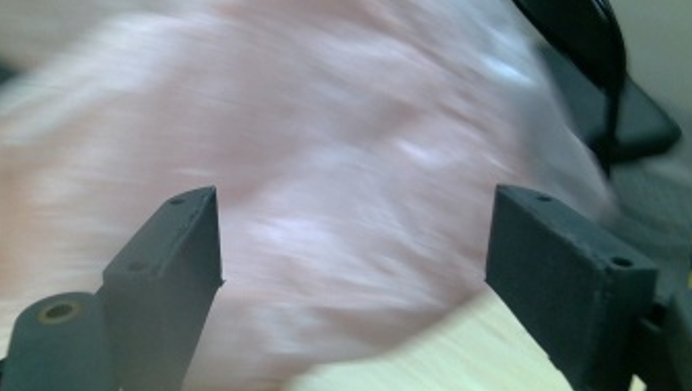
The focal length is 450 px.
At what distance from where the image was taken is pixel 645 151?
3.255 ft

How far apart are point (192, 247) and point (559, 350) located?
71 mm

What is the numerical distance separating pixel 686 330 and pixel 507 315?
419 mm

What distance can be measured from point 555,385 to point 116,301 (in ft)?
1.445

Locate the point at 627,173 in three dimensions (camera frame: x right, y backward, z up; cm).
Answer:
(91.5, -152.1, 7.1)

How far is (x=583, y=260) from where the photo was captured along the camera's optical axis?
76 millimetres

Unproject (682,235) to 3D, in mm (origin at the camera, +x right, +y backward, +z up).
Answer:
(990, -1388, -118)

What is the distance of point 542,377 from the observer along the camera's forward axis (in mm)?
420

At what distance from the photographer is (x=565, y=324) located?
8.1 centimetres

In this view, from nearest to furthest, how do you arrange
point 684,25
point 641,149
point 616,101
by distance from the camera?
point 616,101 → point 641,149 → point 684,25

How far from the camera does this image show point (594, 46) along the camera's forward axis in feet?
2.406

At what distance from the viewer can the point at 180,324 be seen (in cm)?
8.0

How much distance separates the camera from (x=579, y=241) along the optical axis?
0.079 meters

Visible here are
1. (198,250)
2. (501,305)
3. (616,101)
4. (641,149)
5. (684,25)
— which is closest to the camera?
(198,250)

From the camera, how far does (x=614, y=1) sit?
4.241ft

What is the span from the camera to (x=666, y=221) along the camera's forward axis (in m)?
1.414

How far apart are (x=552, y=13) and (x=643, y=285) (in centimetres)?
87.5

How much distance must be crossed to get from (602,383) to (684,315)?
19 mm

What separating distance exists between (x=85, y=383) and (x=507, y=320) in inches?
17.83

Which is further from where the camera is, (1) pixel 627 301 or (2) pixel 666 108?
(2) pixel 666 108

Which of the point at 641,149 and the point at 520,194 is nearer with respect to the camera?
the point at 520,194

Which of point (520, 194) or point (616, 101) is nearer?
point (520, 194)

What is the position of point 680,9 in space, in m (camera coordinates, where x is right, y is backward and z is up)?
(0.889, -1.244, 0.498)
